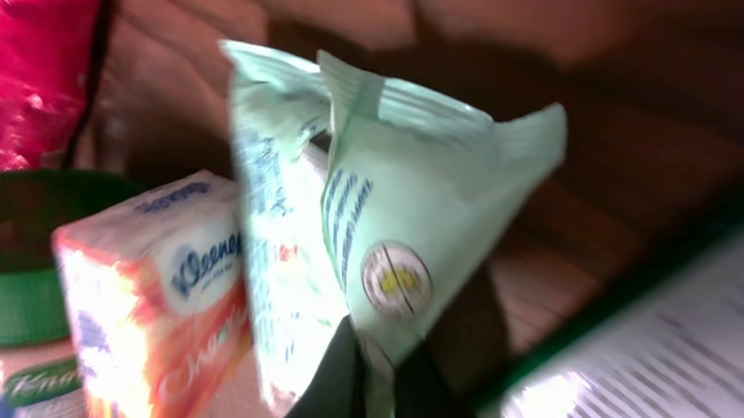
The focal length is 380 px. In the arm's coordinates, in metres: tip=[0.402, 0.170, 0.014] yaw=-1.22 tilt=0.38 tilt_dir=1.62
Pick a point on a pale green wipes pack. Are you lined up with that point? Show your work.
Pale green wipes pack: pixel (280, 105)
Where the gripper would land: (398, 294)
Gap right in the picture ≈ -0.029 m
Gap up in the picture ≈ 0.057 m
Picture right, in the arm's axes = (cos(yaw), sin(yaw)) = (cos(-1.22), sin(-1.22)) = (0.344, -0.939)
Picture up, in the arm's axes = (-sin(yaw), cos(yaw)) = (0.939, 0.344)
Move = gap right × picture right + gap up × picture up = -0.029 × (0.344, -0.939) + 0.057 × (0.939, 0.344) = (0.044, 0.047) m
Target = tip + move = (0.402, 0.170) + (0.044, 0.047) = (0.446, 0.217) m
Distance to move = √(0.044² + 0.047²) = 0.064 m
Lined up (within 0.02 m)? 0.064 ≥ 0.02, so no
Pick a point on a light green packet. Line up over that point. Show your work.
Light green packet: pixel (437, 170)
Where the gripper would land: (398, 294)
Gap right in the picture ≈ 0.013 m
Gap up in the picture ≈ 0.045 m
Picture right, in the arm's axes = (cos(yaw), sin(yaw)) = (cos(-1.22), sin(-1.22)) = (0.344, -0.939)
Picture up, in the arm's axes = (-sin(yaw), cos(yaw)) = (0.939, 0.344)
Move = gap right × picture right + gap up × picture up = 0.013 × (0.344, -0.939) + 0.045 × (0.939, 0.344) = (0.047, 0.003) m
Target = tip + move = (0.402, 0.170) + (0.047, 0.003) = (0.449, 0.173) m
Distance to move = √(0.047² + 0.003²) = 0.047 m
Lined up before the move (within 0.02 m)? 0.047 ≥ 0.02, so no
